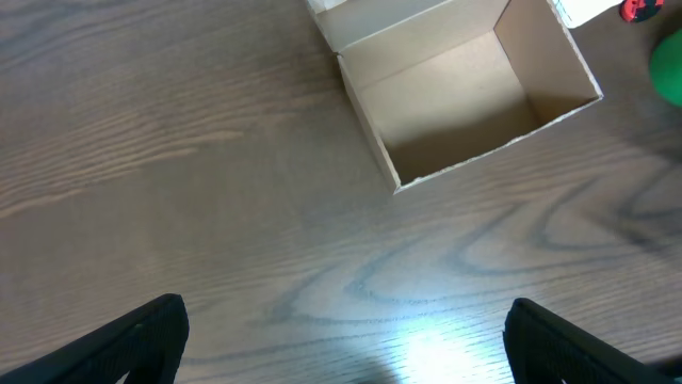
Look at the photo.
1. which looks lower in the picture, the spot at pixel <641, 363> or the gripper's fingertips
The spot at pixel <641, 363>
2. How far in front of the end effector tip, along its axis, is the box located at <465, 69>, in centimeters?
35.4 cm
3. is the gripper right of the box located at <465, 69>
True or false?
False
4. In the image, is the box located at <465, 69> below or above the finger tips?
Above
